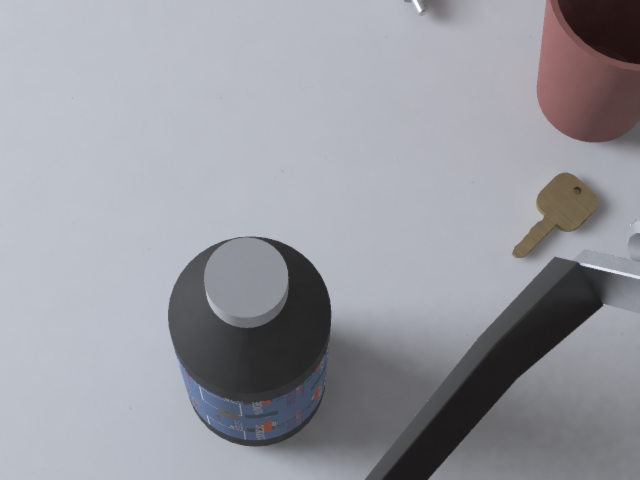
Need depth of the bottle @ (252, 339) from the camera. Approximately 51.8 cm.
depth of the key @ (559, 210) Close to 66.8 cm.
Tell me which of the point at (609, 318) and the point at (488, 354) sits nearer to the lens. Closer: the point at (488, 354)
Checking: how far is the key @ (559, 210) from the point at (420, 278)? I get 7.4 cm.
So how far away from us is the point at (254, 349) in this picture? 52.1 cm, roughly.
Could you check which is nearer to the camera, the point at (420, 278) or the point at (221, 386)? The point at (221, 386), by the look of it.
